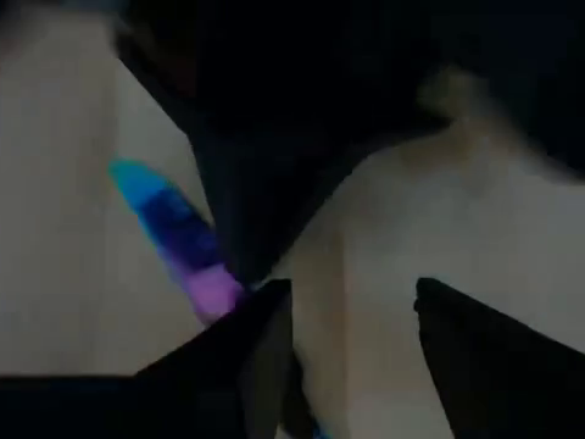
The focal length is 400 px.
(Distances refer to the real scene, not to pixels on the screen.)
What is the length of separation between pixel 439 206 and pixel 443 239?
0.044 feet

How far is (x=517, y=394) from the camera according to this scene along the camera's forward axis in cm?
5.9

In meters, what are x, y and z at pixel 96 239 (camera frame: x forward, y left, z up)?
(0.150, 0.072, -0.008)

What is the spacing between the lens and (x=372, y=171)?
0.159 meters

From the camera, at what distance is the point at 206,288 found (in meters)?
0.140

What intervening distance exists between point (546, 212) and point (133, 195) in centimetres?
16.6

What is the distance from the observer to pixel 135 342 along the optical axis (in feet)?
0.472

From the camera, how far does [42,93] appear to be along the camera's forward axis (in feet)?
0.530

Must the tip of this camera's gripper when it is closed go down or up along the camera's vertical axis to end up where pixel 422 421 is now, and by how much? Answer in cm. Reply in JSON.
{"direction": "down", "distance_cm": 5.4}

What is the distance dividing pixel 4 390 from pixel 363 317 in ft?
0.412

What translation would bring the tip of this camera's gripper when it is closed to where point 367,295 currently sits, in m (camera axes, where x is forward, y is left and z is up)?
(0.041, -0.012, -0.009)

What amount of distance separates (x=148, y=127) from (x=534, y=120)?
5.70 inches

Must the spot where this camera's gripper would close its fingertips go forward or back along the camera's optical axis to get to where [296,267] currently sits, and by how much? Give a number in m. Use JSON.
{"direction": "forward", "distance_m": 0.042}

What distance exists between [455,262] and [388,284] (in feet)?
0.094

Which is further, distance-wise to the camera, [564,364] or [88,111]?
[88,111]

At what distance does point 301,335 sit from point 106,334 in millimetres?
70

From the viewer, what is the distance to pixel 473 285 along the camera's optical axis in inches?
5.95

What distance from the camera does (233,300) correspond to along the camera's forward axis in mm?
138

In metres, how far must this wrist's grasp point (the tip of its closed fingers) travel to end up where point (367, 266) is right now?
0.045

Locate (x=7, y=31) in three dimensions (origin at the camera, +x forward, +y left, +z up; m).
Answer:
(0.166, 0.115, 0.076)

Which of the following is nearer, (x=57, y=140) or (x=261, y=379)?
(x=261, y=379)

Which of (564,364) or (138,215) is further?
(138,215)

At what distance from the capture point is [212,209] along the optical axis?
11.6cm

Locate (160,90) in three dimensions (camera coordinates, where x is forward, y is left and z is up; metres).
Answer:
(0.078, 0.026, 0.025)

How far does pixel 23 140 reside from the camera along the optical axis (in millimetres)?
157
